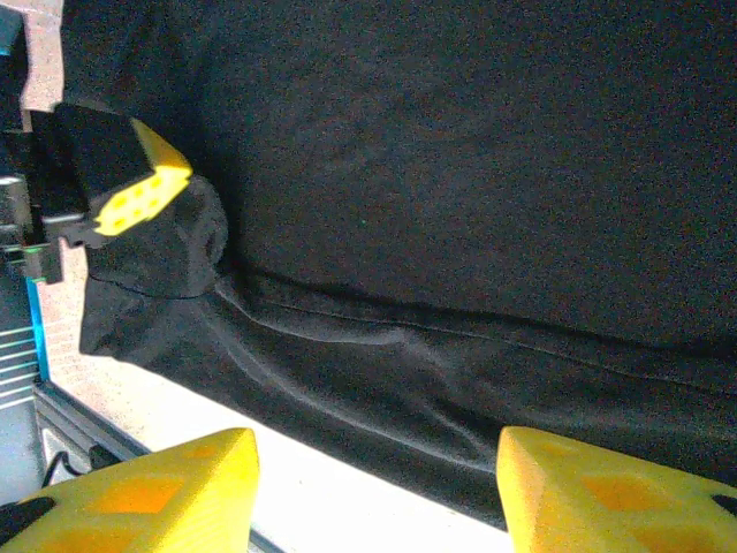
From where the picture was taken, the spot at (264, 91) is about 280mm away.
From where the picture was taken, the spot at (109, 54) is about 383mm away.
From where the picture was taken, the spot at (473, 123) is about 204mm away.
